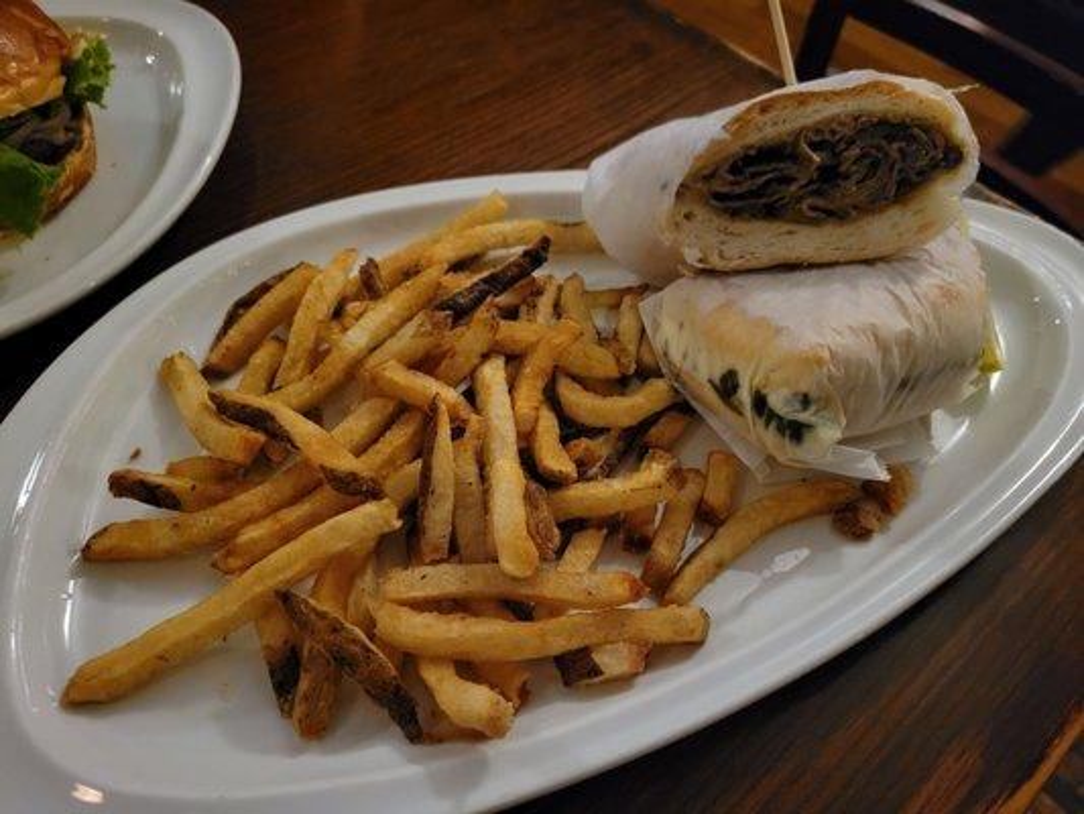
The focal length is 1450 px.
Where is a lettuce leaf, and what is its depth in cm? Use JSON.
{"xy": [88, 70], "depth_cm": 50.2}
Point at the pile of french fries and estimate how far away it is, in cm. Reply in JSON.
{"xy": [442, 487], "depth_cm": 35.0}
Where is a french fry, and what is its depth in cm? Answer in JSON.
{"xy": [224, 607], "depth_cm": 33.7}
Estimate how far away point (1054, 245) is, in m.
0.449
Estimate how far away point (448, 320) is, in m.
0.397
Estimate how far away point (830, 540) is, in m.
0.379
